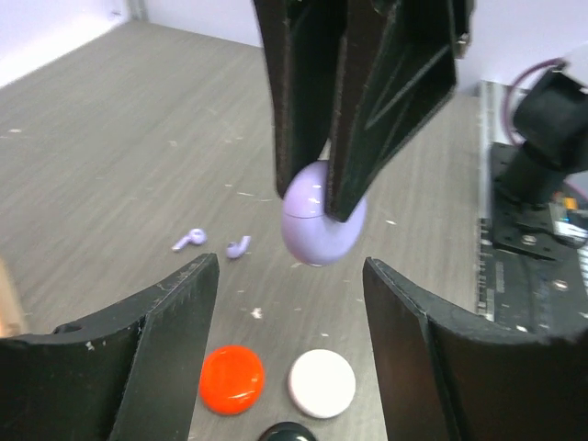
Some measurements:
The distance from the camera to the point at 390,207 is 422 millimetres.
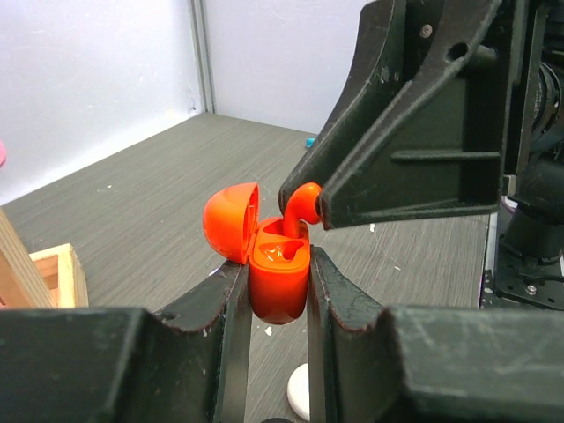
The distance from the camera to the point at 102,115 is 706 millimetres.
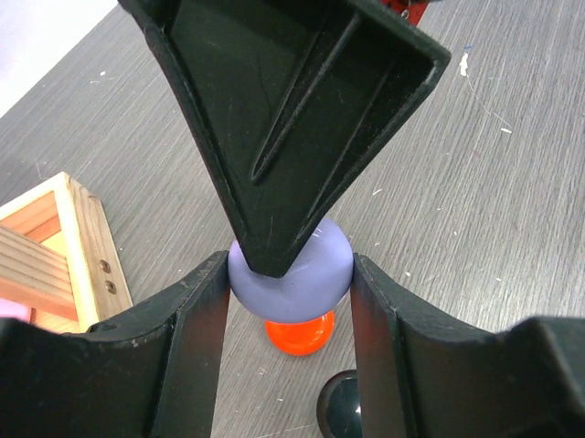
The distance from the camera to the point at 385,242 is 280 millimetres.
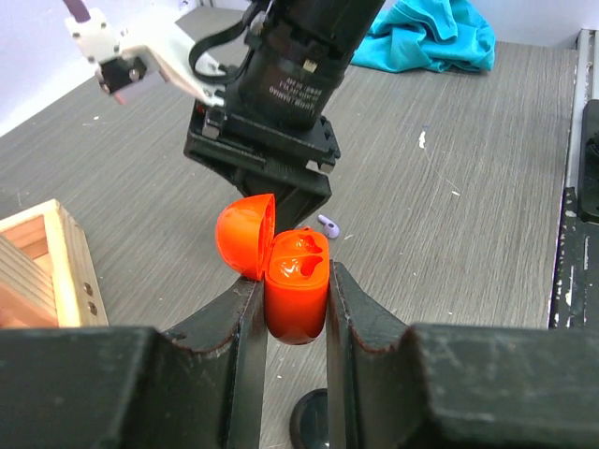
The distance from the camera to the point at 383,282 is 320 millimetres.
